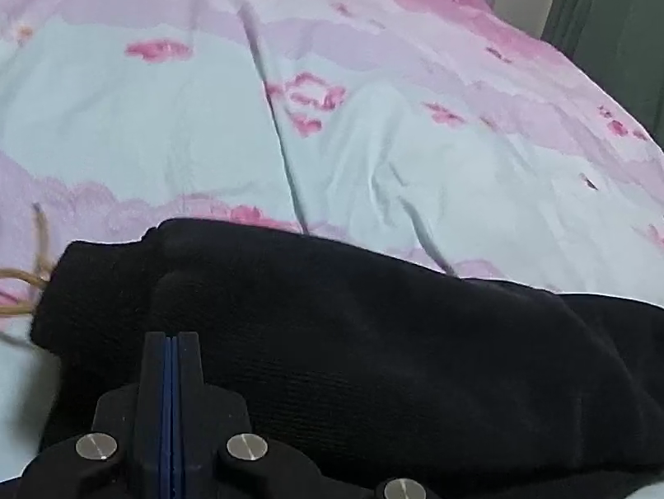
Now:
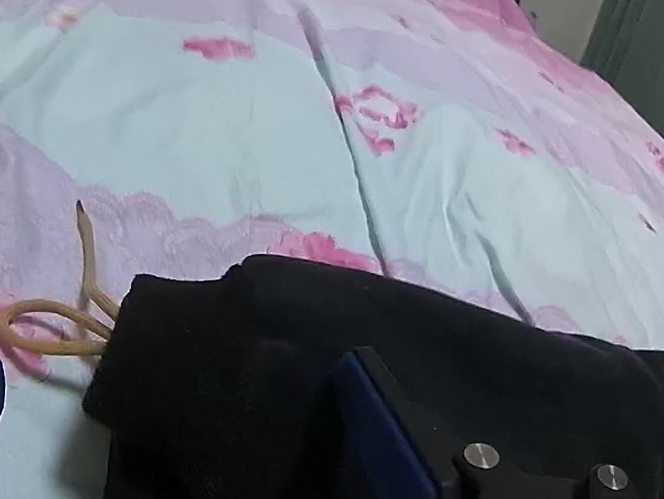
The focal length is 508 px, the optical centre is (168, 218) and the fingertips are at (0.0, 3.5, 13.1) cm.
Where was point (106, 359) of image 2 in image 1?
[47, 301]
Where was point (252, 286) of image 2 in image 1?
[167, 242]
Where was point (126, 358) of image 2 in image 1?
[61, 303]
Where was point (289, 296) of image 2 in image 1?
[202, 248]
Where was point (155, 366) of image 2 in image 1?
[86, 309]
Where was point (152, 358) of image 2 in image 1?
[84, 303]
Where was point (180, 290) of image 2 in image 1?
[107, 251]
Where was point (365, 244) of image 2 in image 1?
[289, 213]
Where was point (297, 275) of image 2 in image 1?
[211, 232]
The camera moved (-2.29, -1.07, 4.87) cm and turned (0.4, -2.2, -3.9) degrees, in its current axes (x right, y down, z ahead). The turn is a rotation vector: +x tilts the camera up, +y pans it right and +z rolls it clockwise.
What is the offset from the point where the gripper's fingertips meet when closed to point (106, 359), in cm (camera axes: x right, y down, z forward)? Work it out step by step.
In image 1: (47, 301)
Lens distortion: small
With the camera's turn undone = (47, 301) rotated by (-0.4, 2.2, 3.9) degrees = (62, 296)
Parallax in y = 296 − 359 = -63 px
Pixels from centre = 296 − 218 = 78 px
Depth = (focal length × move down − pixels from centre × move ahead) ÷ parallax = (508 × (-1.07) − 78 × 4.87) ÷ (-63) = (-543.56 − 379.86) ÷ (-63) = -923.42 ÷ (-63) = 14.7 cm
Right of the camera = (x − centre x) × depth ÷ focal length = (106 − 168) × 14.7 ÷ 508 = -1.8 cm
Down from the camera = (y − centre y) × depth ÷ focal length = (359 − 218) × 14.7 ÷ 508 = 4.1 cm
Offset = (right, down, depth) − fingertips = (-1.8, 4.1, 14.7) − (0.0, 3.5, 13.1) = (-1.8, 0.6, 1.6) cm
If I closed now, would that point be between the fingertips? maybe
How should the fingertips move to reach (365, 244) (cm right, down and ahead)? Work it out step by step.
In image 1: (289, 213)
Lens distortion: too large to triangulate
Depth by eye ≈ 29.2 cm
Right of the camera ≈ 12.0 cm
Down from the camera ≈ 1.6 cm
Offset = (right, down, depth) − fingertips = (12.0, 1.6, 29.2) − (0.0, 3.5, 13.1) = (12.0, -1.9, 16.1) cm
If I closed now, would that point be between the fingertips? no
